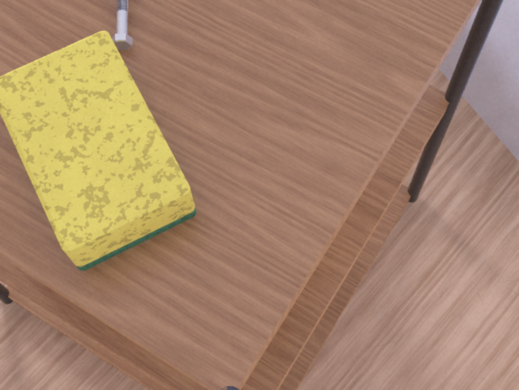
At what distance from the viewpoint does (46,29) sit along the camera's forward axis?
17.30 inches

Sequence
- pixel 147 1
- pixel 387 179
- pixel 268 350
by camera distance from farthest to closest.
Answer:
pixel 387 179, pixel 268 350, pixel 147 1

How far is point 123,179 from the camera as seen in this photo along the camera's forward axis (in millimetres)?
371

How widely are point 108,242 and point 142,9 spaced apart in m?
0.138

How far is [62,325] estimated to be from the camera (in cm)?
78.9

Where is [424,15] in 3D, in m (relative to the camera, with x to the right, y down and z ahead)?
(0.087, -0.094, 0.437)

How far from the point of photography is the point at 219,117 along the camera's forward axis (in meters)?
0.419

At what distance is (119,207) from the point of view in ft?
1.201

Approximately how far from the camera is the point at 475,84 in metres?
0.848

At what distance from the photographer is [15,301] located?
0.798 m

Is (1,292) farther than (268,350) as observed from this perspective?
Yes

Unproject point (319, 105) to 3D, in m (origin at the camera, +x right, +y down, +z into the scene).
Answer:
(0.031, -0.045, 0.420)

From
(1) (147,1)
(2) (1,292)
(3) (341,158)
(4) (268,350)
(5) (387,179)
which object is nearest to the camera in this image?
(3) (341,158)

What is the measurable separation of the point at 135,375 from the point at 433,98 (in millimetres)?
370

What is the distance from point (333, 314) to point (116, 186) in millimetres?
453

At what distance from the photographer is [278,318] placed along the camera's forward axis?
38.1cm

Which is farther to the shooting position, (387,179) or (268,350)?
(387,179)

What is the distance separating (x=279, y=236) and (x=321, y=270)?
206mm

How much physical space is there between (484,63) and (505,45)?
51mm

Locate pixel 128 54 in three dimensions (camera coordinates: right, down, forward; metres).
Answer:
(-0.068, -0.073, 0.433)

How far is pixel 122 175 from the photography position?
1.220 ft

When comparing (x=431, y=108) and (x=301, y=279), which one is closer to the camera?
(x=301, y=279)

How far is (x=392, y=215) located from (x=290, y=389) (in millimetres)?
197
